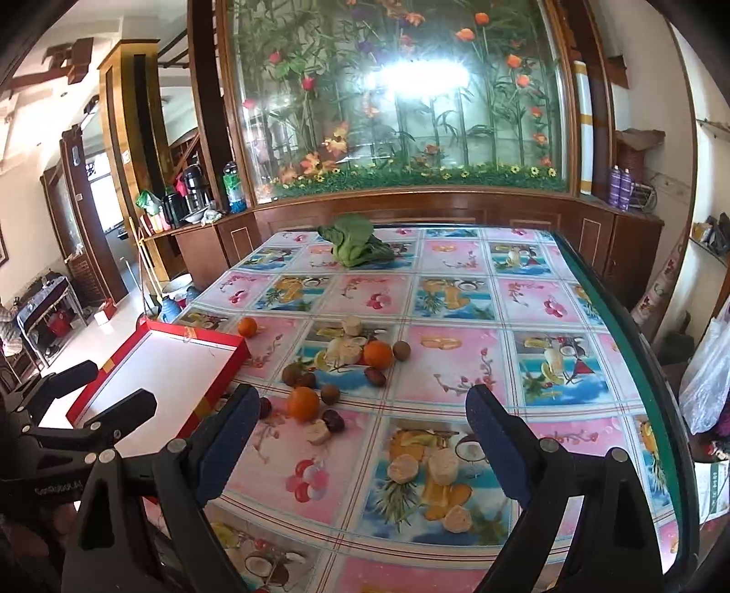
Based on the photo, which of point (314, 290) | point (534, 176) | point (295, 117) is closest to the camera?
point (314, 290)

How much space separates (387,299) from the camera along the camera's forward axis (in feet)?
1.46

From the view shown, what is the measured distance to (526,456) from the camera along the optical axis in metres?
0.06

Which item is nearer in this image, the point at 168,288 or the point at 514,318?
the point at 514,318

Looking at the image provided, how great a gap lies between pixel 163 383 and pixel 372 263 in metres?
0.44

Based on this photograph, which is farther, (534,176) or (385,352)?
(534,176)

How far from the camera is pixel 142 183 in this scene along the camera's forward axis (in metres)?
1.45

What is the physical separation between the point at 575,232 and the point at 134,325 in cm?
341.3

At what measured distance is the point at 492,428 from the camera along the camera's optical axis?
81 mm

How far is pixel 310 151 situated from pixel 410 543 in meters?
1.53

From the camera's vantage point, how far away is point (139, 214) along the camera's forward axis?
1507 mm

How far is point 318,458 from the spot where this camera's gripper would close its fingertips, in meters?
0.15

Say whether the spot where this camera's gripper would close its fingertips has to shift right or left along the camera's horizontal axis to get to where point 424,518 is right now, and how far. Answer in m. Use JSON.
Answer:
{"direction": "right", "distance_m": 0.048}

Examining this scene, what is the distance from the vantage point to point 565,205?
1.05 metres

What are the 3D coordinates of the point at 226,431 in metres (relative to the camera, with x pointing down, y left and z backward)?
(0.040, 0.044, -0.077)

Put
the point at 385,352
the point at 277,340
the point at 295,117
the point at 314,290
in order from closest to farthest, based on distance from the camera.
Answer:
1. the point at 385,352
2. the point at 277,340
3. the point at 314,290
4. the point at 295,117

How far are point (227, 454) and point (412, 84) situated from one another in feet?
4.85

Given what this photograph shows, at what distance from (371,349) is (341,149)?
1260 mm

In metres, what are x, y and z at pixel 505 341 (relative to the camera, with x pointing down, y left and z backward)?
(0.043, -0.185, -0.327)

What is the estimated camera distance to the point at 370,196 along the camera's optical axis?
1.28 meters

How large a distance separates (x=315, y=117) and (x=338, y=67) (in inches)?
11.98

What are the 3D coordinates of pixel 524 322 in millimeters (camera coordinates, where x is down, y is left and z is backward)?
(20, -228, -349)

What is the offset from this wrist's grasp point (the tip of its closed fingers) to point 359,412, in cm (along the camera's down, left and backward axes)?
(7.0, 0.3, -14.8)

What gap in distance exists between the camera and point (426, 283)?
0.47 meters

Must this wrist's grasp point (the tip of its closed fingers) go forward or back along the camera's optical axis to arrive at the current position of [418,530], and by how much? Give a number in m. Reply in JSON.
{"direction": "forward", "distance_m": 0.035}

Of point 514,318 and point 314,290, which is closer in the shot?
point 514,318

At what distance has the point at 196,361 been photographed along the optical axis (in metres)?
0.36
